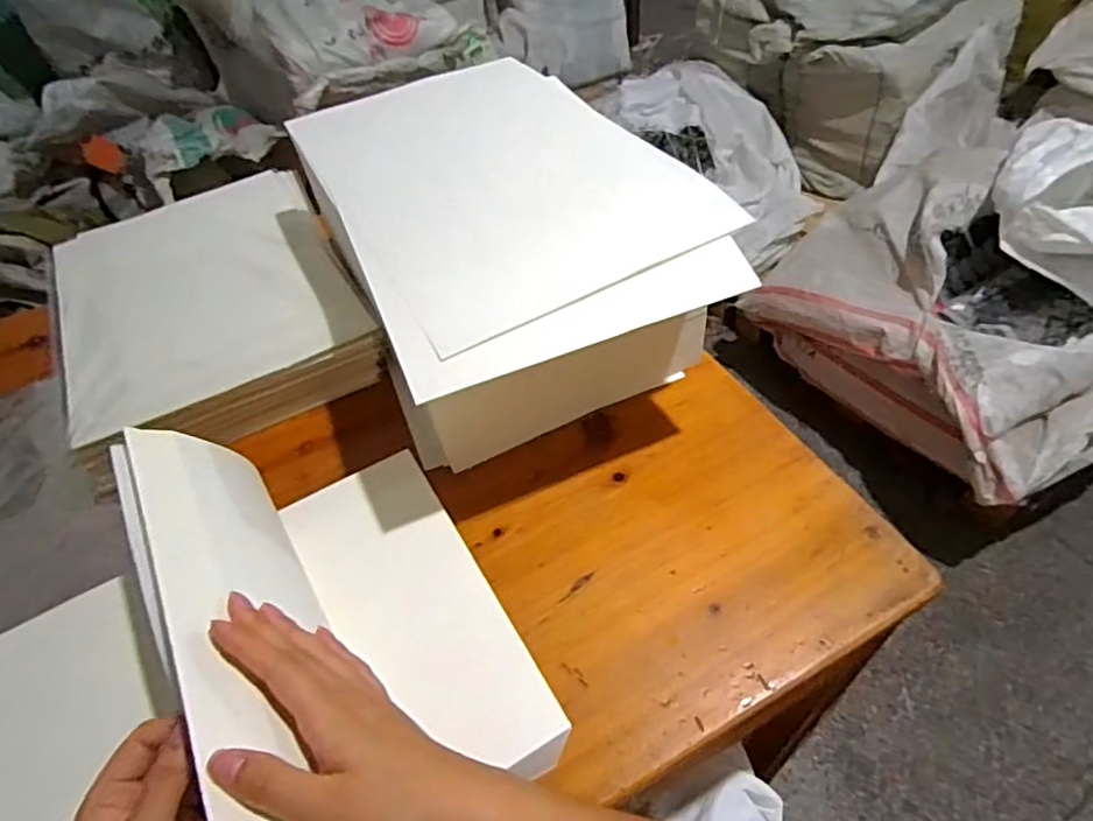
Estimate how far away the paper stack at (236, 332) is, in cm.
68.9
